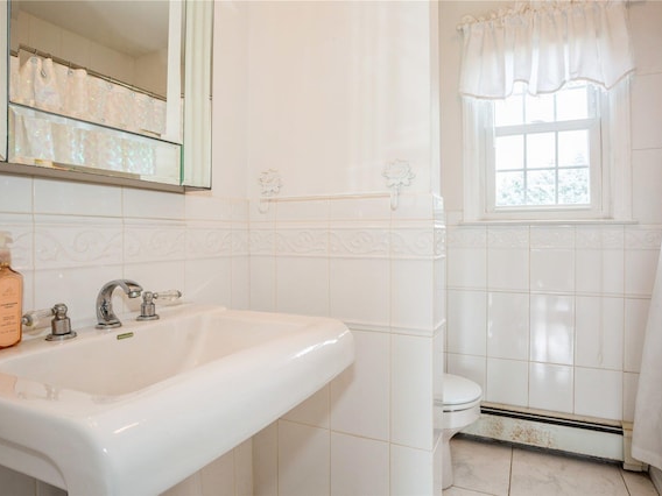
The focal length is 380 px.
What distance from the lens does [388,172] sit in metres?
1.15

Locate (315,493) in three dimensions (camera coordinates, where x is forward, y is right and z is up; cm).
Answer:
(125, -5, -80)

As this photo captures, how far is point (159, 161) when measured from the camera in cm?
99

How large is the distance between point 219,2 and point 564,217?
189 centimetres

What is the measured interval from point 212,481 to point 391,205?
1.01 meters

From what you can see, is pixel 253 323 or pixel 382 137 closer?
pixel 253 323

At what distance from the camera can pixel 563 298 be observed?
1944 mm

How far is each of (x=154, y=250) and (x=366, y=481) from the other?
928 millimetres

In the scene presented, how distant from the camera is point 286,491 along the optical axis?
131 centimetres

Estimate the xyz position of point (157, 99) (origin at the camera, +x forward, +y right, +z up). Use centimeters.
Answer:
(99, -44, 38)

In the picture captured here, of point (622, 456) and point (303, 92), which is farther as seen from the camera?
point (622, 456)

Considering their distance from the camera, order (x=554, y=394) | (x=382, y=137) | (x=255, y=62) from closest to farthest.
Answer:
(x=382, y=137) → (x=255, y=62) → (x=554, y=394)

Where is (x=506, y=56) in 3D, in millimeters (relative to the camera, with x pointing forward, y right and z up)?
(2009, 944, 1030)

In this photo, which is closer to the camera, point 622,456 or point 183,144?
point 183,144

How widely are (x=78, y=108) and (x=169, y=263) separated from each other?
1.44 ft

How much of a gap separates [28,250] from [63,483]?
21.4 inches

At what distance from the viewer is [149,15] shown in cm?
99

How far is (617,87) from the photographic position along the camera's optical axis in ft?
6.06

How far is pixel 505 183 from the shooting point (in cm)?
214

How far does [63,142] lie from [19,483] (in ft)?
2.20

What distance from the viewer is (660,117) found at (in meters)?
1.77

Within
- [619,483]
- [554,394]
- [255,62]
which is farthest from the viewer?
[554,394]

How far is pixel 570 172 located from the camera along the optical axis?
2014 millimetres
